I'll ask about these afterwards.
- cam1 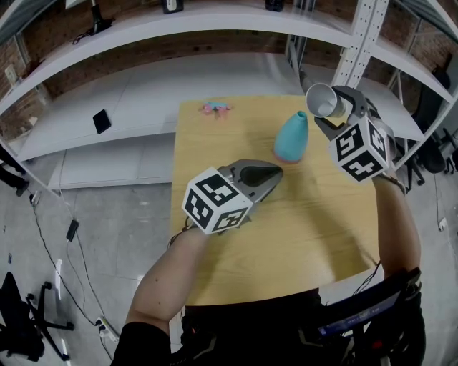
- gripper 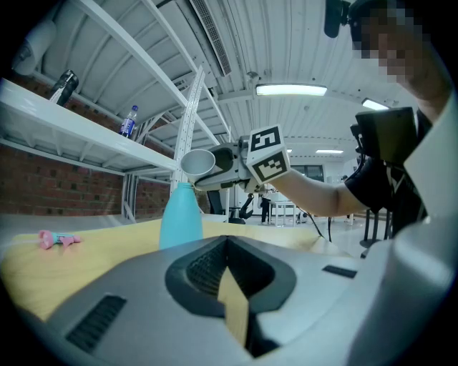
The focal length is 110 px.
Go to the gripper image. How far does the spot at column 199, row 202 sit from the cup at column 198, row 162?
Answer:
71.2 inches.
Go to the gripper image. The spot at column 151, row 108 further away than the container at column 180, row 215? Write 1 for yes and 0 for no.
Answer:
1
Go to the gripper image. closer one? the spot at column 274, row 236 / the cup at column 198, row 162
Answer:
The cup at column 198, row 162.
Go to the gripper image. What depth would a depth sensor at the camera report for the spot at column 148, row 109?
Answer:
22.5 inches.
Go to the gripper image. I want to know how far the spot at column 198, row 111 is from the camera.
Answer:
44.0 inches.
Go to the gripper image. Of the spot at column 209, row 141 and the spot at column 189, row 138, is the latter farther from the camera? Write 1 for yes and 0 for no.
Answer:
0
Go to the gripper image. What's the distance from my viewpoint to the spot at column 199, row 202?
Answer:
76.0 inches.
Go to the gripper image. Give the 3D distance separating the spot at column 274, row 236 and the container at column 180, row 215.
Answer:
10.8 inches.
